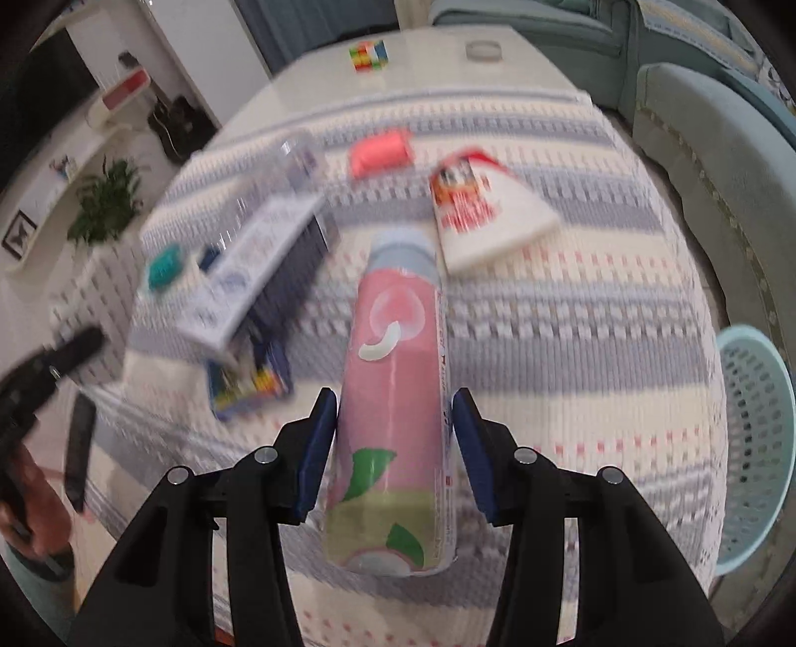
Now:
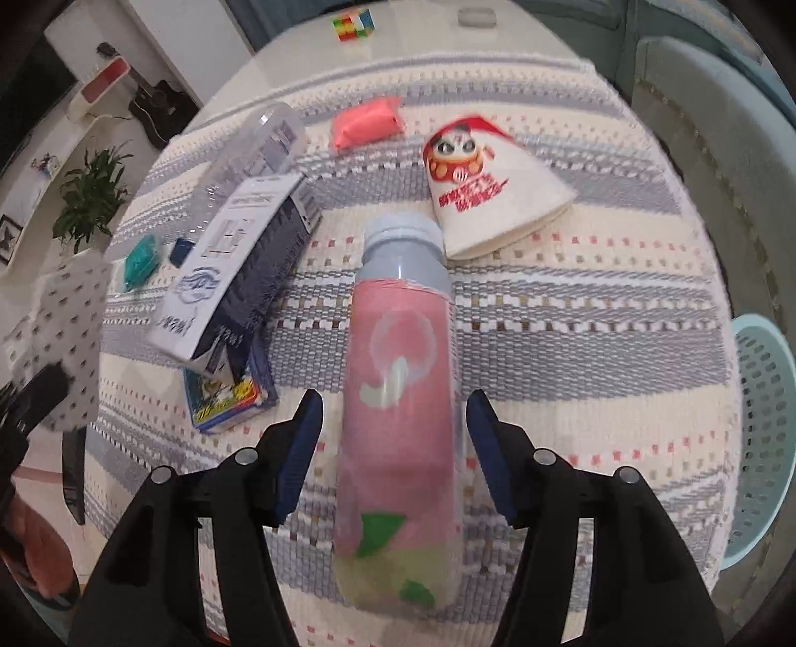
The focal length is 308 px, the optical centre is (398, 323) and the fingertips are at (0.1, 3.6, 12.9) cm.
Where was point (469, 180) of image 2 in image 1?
[468, 205]
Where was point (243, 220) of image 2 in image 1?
[270, 232]
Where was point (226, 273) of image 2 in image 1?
[255, 277]
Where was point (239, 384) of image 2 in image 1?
[259, 375]
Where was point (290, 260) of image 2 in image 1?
[310, 271]
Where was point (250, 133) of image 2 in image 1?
[275, 155]
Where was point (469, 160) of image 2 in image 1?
[468, 187]
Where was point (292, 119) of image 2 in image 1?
[313, 146]
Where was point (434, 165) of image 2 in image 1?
[438, 192]
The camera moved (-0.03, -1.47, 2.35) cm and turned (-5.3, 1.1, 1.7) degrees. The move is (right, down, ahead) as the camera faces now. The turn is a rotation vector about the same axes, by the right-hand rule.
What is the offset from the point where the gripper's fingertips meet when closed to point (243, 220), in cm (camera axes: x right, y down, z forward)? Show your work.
Match in image 1: (270, 232)
Lens distortion: too large to triangulate
Depth by eye ≈ 15.7 cm
Right of the camera ≈ -9.1 cm
Down from the camera ≈ -6.0 cm
Offset = (right, down, depth) − fingertips = (-9.1, -6.0, 15.7) − (0.1, 3.6, 12.9) = (-9.2, -9.6, 2.8) cm
Would the fingertips close on that exact spot? no
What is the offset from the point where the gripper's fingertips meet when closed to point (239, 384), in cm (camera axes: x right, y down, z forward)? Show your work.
Match in image 1: (259, 375)
Lens distortion: noticeable, but triangulation still works here
Without the rotation = (259, 375) rotated by (5.3, -1.1, -1.7) degrees = (255, 351)
Parallax in y = 351 − 384 = -33 px
Pixels from centre = 351 − 323 = 28 px
Depth = (focal length × move down − pixels from centre × move ahead) ÷ parallax = (308 × (-1.47) − 28 × 2.35) ÷ (-33) = (-452.76 − 65.8) ÷ (-33) = -518.56 ÷ (-33) = 15.7 cm
Right of the camera ≈ -9.2 cm
Down from the camera ≈ 3.5 cm
Offset = (right, down, depth) − fingertips = (-9.2, 3.5, 15.7) − (0.1, 3.6, 12.9) = (-9.3, -0.1, 2.8) cm
Would the fingertips close on that exact spot? no
